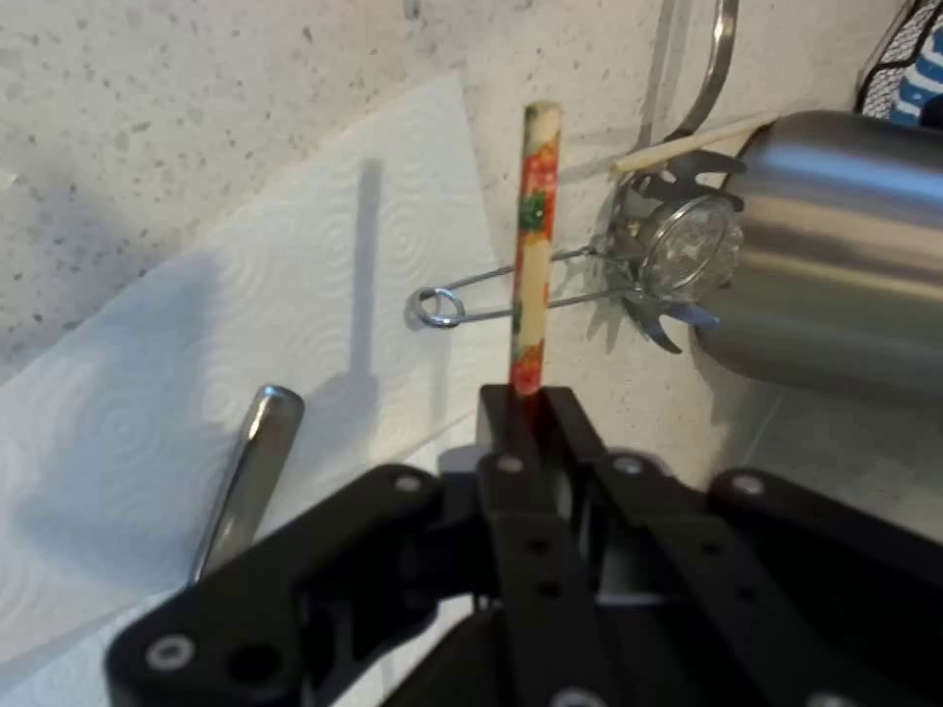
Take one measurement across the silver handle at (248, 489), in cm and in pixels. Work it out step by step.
Actual size: about 1.5 cm
Endpoints: (224, 480), (270, 498)
Size in pixels = sqrt((270 - 224)^2 + (498 - 480)^2) = 49 px
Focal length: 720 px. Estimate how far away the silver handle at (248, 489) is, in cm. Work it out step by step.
Depth = focal length * actual size / size in pixels = 720 * 1.5 / 49 = 22.0 cm
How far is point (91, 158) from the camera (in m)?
0.157
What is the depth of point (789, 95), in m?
0.421
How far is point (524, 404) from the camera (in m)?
0.161
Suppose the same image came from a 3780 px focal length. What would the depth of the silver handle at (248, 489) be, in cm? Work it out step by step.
Depth = focal length * actual size / size in pixels = 3780 * 1.5 / 49 = 115.7 cm
